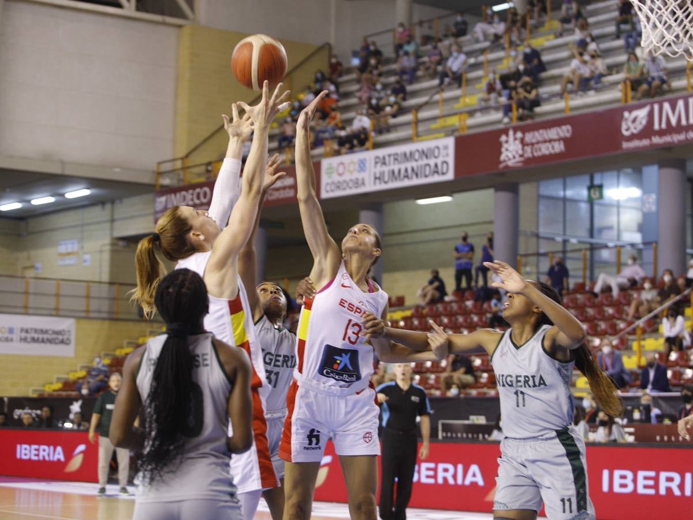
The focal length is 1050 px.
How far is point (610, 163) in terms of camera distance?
2184 centimetres

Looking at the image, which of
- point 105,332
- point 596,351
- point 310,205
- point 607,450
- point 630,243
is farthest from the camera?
point 105,332

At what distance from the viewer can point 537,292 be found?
567cm

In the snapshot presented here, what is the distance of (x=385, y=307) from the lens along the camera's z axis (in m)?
6.96

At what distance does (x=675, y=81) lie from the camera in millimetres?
21272

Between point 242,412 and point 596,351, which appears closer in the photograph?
point 242,412

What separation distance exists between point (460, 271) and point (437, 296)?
2.72 ft

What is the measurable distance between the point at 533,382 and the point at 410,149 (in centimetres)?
1827

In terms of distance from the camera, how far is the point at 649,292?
20.1m

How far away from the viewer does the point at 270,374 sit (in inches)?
292

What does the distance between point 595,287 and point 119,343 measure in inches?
598

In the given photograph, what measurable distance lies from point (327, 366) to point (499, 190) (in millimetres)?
17782

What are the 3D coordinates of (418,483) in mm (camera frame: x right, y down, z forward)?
(965, 2978, 13955)

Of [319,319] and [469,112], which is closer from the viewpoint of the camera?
[319,319]

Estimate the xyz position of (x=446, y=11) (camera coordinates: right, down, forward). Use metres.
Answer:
(3.45, -8.55, 36.07)

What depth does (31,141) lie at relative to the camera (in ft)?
97.0

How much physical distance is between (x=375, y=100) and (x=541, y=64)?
510cm

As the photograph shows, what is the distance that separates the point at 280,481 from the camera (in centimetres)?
738

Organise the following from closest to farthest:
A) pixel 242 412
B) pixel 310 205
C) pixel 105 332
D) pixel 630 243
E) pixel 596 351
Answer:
1. pixel 242 412
2. pixel 310 205
3. pixel 596 351
4. pixel 630 243
5. pixel 105 332

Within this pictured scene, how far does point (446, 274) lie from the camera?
30233 millimetres

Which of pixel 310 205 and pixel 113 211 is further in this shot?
pixel 113 211

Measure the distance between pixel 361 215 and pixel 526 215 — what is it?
4769 mm

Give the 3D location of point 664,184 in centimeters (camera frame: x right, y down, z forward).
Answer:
(640, -153, 2104)
